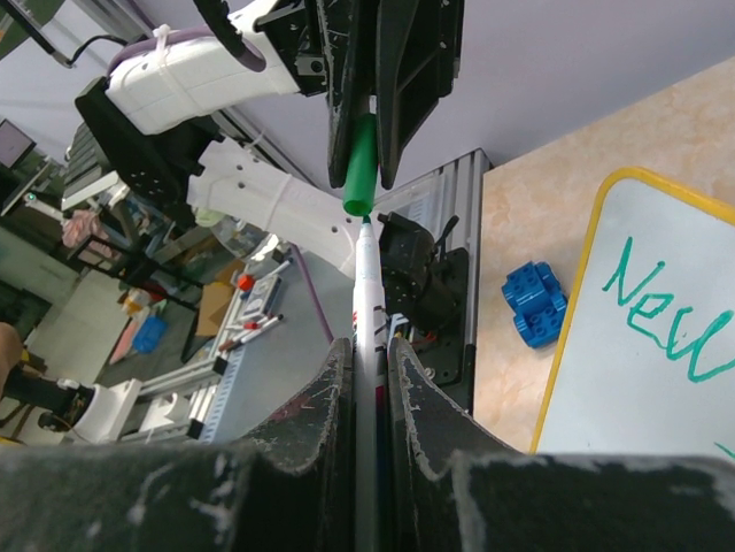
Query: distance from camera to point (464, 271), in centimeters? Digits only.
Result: 63.4
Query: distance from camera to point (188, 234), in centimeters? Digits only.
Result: 388.1
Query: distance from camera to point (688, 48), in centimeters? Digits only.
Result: 60.6
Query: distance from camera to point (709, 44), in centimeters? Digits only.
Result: 59.6
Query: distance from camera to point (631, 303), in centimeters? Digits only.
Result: 26.2
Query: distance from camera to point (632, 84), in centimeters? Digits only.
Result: 65.6
